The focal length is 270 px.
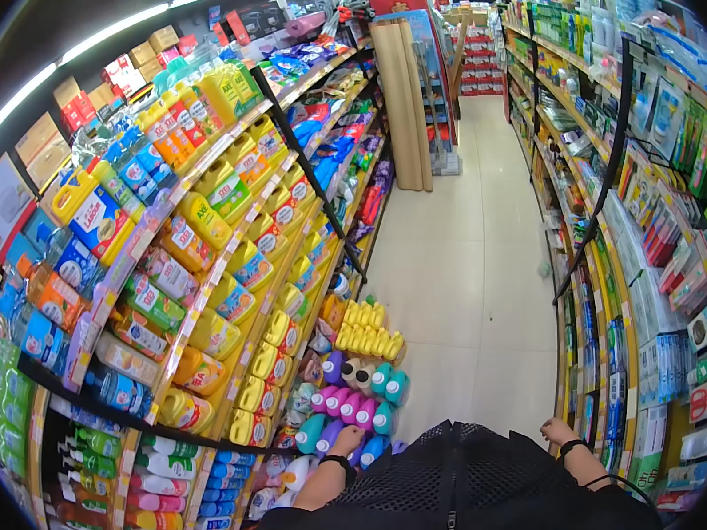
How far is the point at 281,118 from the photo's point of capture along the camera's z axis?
0.969 meters

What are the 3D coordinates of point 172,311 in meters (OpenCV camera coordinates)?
(-0.511, 0.134, 0.645)

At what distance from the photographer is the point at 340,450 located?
1.768 ft

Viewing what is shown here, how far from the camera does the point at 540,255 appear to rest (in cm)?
143.8

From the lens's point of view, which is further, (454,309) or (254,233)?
(454,309)

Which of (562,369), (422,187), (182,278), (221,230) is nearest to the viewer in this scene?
(182,278)

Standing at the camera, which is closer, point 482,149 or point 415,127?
point 415,127

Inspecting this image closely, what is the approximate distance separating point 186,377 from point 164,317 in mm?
230

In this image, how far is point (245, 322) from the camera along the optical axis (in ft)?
3.045

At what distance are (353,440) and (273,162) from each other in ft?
3.272

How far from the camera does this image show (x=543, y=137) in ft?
4.368

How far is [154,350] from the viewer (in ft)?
1.941

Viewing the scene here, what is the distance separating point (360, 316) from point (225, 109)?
47.36 inches

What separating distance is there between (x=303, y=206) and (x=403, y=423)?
46.86 inches

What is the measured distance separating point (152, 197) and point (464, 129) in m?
2.801

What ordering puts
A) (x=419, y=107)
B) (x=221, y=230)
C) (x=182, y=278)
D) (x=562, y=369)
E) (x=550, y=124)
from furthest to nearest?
(x=419, y=107) → (x=550, y=124) → (x=562, y=369) → (x=221, y=230) → (x=182, y=278)

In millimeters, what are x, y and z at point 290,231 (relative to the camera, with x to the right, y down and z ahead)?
(-268, -143, 1137)

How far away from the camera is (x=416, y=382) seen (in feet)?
4.385

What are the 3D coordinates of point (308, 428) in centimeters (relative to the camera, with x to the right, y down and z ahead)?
(-21.9, 79.4, 114.4)

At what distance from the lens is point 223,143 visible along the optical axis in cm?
73.6

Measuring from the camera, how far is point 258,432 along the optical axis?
895 mm

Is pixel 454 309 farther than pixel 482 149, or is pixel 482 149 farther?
pixel 482 149

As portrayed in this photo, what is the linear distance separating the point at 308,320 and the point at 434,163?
1697 mm
